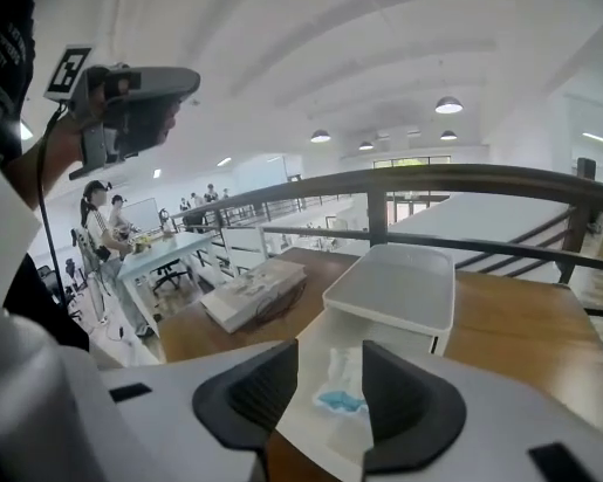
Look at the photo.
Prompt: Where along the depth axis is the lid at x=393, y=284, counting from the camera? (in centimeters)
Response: 27.5

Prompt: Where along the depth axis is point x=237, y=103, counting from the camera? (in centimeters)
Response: 424.3

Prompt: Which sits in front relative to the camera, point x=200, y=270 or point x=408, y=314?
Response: point x=408, y=314

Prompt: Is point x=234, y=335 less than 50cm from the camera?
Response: yes

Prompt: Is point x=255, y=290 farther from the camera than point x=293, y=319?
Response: yes

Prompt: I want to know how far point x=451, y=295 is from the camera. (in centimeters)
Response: 21.3

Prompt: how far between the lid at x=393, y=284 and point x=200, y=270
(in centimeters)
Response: 304.6

